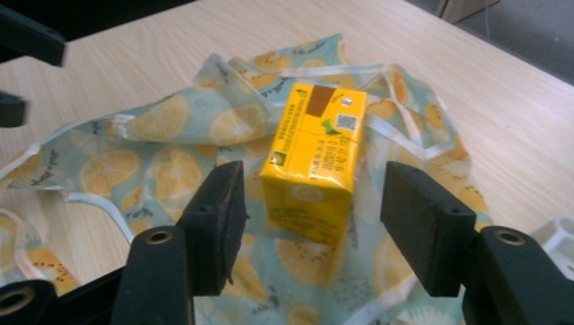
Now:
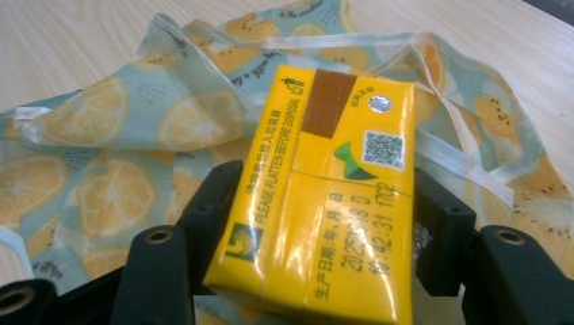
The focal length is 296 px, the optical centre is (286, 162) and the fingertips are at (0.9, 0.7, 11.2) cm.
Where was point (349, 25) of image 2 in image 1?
[344, 59]
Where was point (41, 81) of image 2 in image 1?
[117, 99]
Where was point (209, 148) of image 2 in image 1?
[241, 143]
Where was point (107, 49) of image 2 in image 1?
[163, 76]
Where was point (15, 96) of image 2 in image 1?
[99, 110]
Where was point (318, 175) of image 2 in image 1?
[312, 132]
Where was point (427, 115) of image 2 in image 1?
[390, 115]
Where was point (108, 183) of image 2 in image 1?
[172, 166]
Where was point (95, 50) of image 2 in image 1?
[154, 77]
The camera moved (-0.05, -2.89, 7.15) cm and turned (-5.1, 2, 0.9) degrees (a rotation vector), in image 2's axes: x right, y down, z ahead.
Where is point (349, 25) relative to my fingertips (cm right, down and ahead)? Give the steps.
Match in image 1: (344, 59)
Lens distortion: small
Corrected for the turn = (344, 59) rotated by (5.1, -2, -0.9) degrees = (333, 28)
Shift in x = 333 - 349 = -16 px
Pixels from centre = 333 - 286 = 47 px
Depth = (focal length * move right - pixels from centre * move ahead) / shift = (296 * (-0.05) - 47 * 7.15) / (-16) = (-14.8 - 336.05) / (-16) = -350.85 / (-16) = 21.9 cm
Right of the camera: about 4.7 cm
Down from the camera: about -10.3 cm
Offset = (right, down, depth) - fingertips = (4.7, -10.3, 21.9) - (0.9, 0.7, 11.2) = (3.8, -11.0, 10.7) cm
Between the fingers? no
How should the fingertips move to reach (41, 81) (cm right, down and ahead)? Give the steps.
Match in image 1: (117, 99)
Lens distortion: small
Corrected for the turn = (117, 99) rotated by (5.1, -2, -0.9) degrees = (98, 72)
Shift in x = 98 - 41 = 57 px
Pixels from centre = 98 - 286 = -188 px
Depth = (focal length * move right - pixels from centre * move ahead) / shift = (296 * (-0.05) - (-188) * 7.15) / 57 = (-14.8 - (-1344.2)) / 57 = 1329.4 / 57 = 23.3 cm
Right of the camera: about -19.5 cm
Down from the camera: about -6.4 cm
Offset = (right, down, depth) - fingertips = (-19.5, -6.4, 23.3) - (0.9, 0.7, 11.2) = (-20.4, -7.1, 12.1) cm
Between the fingers? no
